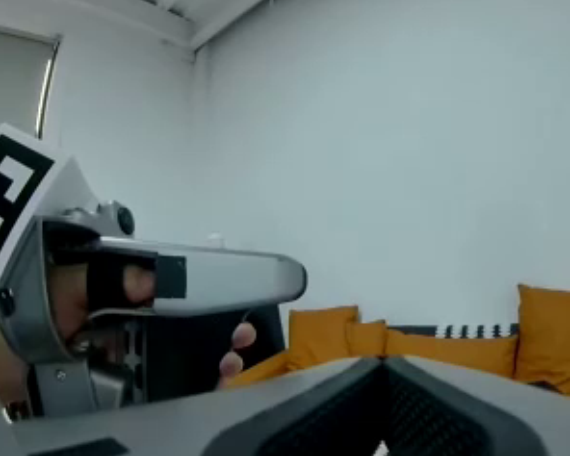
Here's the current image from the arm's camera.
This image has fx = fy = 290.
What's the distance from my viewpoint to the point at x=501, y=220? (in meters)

approx. 0.87 m

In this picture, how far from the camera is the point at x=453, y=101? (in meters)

approx. 0.97 m

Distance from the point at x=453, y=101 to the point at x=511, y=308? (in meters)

approx. 0.88 m

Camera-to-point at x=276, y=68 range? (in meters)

approx. 1.69 m

